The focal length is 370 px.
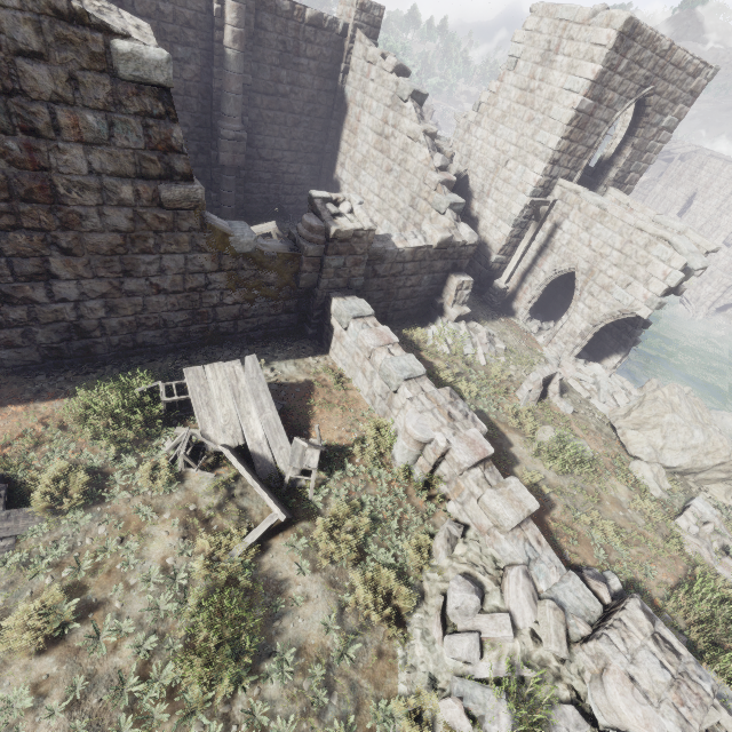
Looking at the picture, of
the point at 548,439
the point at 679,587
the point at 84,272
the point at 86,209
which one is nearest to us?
the point at 86,209

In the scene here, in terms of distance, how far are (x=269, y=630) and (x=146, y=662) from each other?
150 centimetres

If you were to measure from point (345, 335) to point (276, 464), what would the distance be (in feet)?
12.4

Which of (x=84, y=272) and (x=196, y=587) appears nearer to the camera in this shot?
(x=196, y=587)

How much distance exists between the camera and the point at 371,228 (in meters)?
9.20

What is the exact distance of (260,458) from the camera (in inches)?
277

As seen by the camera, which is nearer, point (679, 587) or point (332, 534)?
point (332, 534)

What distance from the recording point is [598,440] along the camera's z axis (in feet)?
34.3

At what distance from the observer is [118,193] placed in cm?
631

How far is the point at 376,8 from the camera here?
14.1 meters

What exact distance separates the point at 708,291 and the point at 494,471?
124 feet

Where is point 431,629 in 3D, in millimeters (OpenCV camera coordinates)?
(993, 3981, 5527)

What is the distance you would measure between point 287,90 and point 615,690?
63.2 feet

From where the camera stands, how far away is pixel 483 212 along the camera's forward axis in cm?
1652

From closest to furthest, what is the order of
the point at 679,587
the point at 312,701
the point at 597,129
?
the point at 312,701 → the point at 679,587 → the point at 597,129

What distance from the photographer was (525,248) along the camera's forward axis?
1458 cm

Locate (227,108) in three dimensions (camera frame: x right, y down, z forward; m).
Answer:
(-5.15, -9.56, 13.57)

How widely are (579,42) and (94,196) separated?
15.4 m

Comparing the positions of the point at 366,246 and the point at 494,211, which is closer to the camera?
the point at 366,246

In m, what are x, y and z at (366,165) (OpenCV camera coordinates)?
(0.02, -8.26, 15.06)

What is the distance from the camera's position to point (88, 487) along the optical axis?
5.91 m

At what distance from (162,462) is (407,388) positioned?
4.92 metres

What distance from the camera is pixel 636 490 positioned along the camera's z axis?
923 cm
